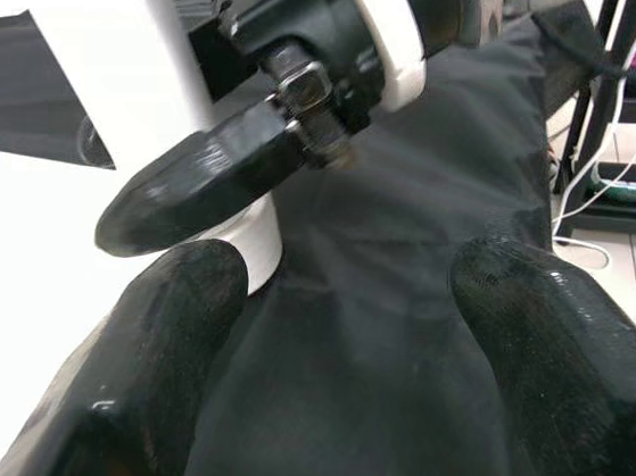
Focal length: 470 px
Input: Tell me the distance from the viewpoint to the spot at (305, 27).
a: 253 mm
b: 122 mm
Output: b
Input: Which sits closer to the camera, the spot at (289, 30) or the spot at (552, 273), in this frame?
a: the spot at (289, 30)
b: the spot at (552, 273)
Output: b
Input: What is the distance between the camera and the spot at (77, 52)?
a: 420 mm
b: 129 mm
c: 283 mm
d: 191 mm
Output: b
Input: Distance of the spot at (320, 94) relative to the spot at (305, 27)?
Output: 19 mm.
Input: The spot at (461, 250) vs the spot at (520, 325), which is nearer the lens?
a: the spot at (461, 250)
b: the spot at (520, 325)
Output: b
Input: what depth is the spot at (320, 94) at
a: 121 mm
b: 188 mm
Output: a
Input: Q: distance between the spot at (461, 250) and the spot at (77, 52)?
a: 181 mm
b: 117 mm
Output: b
